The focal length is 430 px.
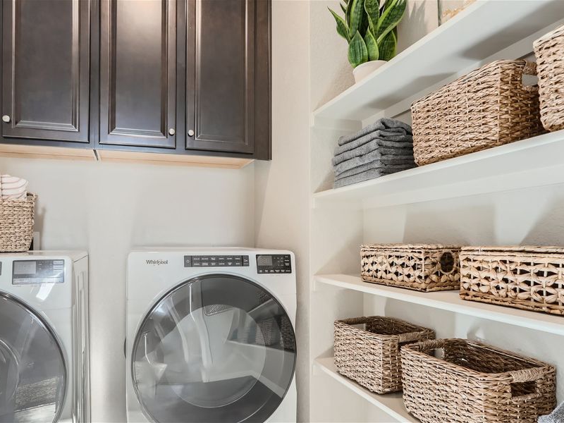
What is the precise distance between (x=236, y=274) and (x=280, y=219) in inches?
16.4

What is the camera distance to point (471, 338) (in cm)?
120

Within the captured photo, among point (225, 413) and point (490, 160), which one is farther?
point (225, 413)

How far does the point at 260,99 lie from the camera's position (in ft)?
6.59

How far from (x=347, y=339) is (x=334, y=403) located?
37 centimetres

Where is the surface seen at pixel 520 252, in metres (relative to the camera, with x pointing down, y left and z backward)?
(0.08, -0.47, -0.84)

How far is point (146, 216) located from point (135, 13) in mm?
908

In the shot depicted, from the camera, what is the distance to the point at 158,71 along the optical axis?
1846 mm

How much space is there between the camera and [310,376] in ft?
5.26

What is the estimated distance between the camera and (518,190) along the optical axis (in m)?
1.06

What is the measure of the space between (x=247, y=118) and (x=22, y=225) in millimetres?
1001

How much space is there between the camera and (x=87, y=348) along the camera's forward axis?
189 centimetres

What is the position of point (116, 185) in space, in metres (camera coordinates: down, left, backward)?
(-0.12, 0.79, -2.11)

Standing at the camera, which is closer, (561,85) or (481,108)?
(561,85)

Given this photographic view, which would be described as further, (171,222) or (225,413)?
(171,222)

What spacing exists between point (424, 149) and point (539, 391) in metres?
0.61

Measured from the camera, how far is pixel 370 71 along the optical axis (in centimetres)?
139

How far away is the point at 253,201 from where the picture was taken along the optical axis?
2.33 meters

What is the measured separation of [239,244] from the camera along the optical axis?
229 cm

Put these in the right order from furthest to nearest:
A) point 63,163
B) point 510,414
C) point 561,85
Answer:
point 63,163
point 510,414
point 561,85

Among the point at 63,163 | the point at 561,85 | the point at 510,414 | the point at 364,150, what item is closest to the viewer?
the point at 561,85

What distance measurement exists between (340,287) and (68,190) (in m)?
1.33

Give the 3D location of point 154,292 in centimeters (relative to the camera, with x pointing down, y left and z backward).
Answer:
(28, 44, -151)
